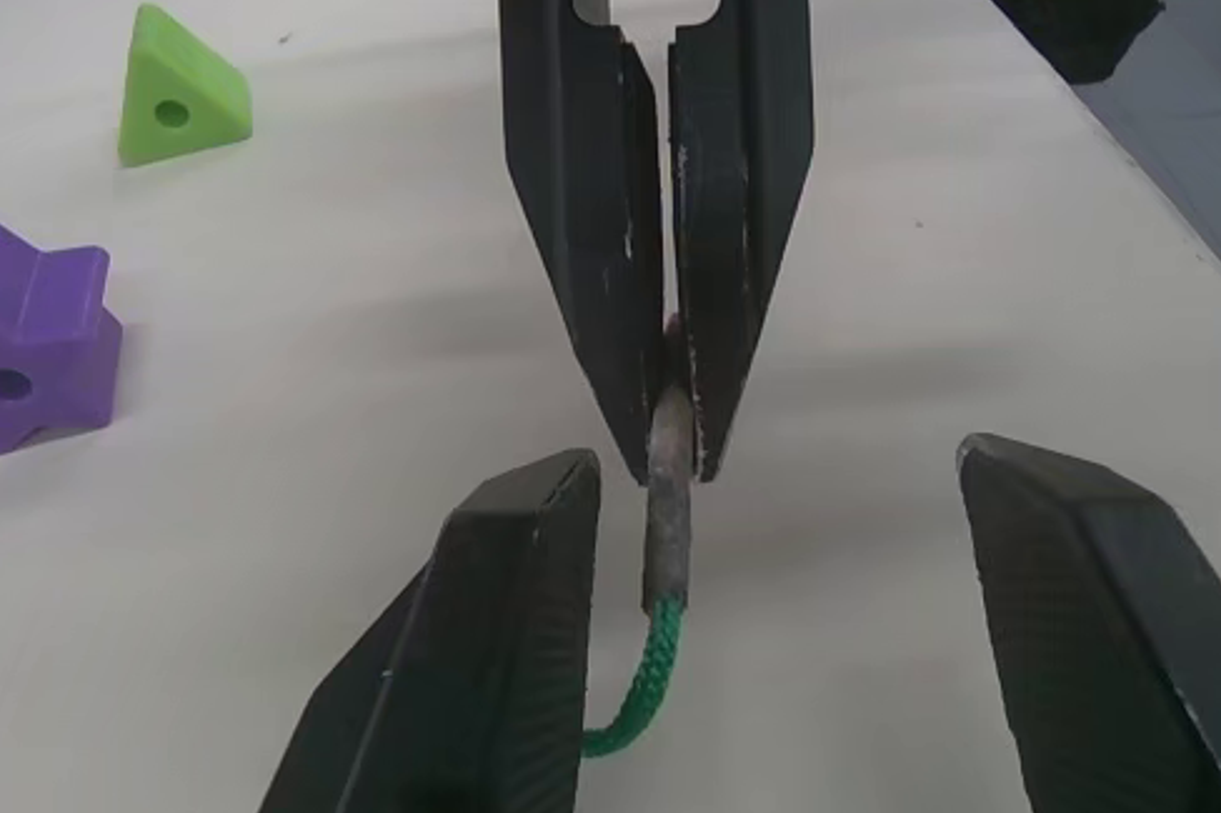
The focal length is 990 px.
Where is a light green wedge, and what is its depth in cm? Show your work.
Location: (176, 86)
Edge pixels: (126, 85), (246, 85)
Size in the image = 246 − 126 = 120 px
Physical size ≈ 3.0 cm
Distance = focal length × physical size ÷ size in the image = 990 × 3.0 ÷ 120 = 24.8 cm
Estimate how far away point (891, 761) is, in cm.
12.5
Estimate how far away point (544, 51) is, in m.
0.11
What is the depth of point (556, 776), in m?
0.07
